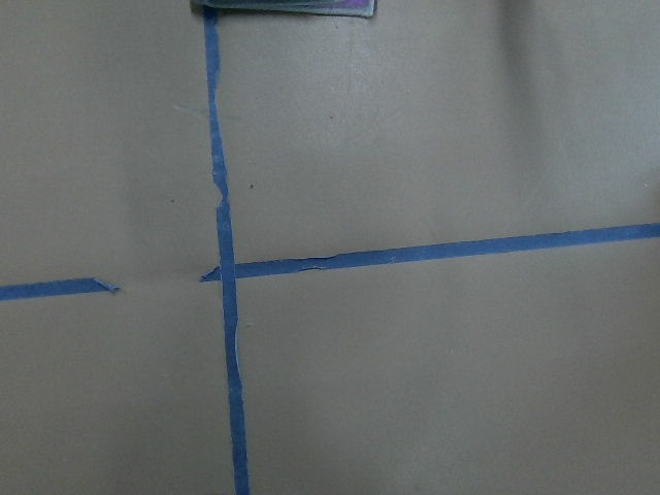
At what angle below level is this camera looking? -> 85°
